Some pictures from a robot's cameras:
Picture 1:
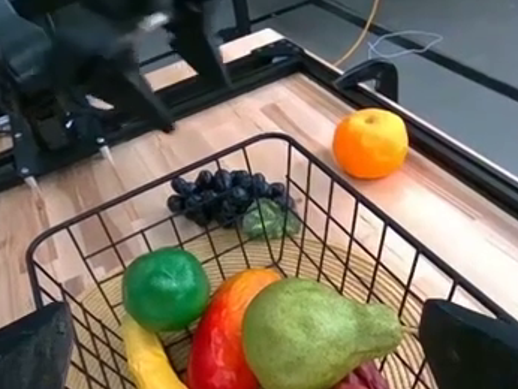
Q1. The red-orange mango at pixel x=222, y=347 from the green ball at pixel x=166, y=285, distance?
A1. 60 millimeters

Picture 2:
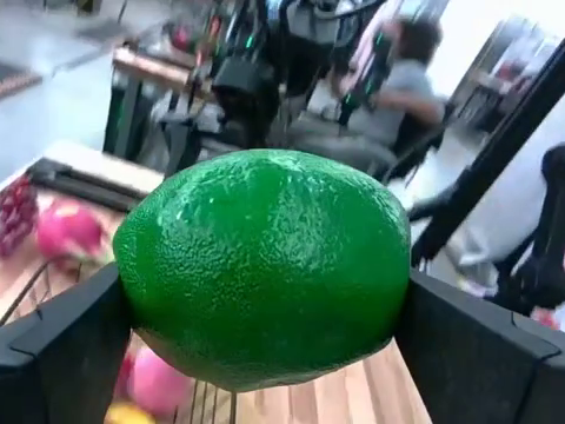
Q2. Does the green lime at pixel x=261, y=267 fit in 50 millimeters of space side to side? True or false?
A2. false

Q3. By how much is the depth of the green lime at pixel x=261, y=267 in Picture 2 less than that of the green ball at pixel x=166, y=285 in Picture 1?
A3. 274 millimeters

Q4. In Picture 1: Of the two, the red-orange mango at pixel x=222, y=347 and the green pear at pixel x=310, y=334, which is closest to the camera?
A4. the green pear

